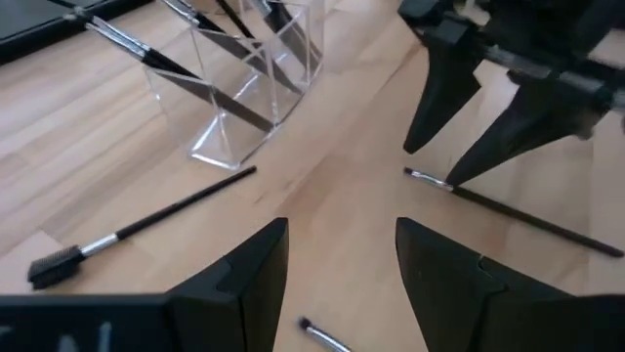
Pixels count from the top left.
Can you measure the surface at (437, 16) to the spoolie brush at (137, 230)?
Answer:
Around 24.9 cm
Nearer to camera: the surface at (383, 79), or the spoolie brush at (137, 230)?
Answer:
The spoolie brush at (137, 230)
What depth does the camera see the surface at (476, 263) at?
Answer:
Around 7.1 cm
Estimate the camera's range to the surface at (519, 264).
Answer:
Around 19.5 cm
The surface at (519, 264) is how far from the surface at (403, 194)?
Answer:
Around 8.4 cm
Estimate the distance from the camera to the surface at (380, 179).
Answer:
Around 24.2 cm
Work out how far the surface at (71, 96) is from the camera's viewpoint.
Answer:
Around 31.6 cm
